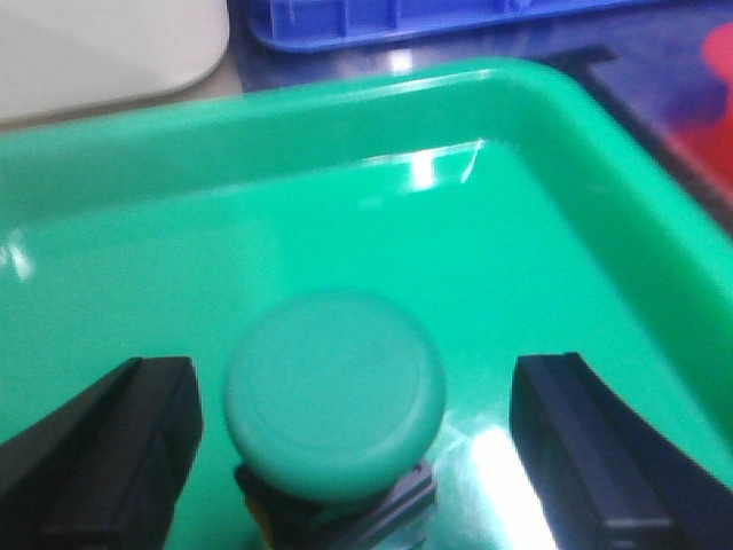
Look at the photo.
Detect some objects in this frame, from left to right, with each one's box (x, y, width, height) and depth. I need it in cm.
- green plastic tray: [0, 60, 733, 490]; 23.3 cm
- white container: [0, 0, 229, 123]; 26.1 cm
- green bottle cap: [226, 292, 220, 211]; 9.4 cm
- red plastic object: [672, 22, 61, 181]; 25.9 cm

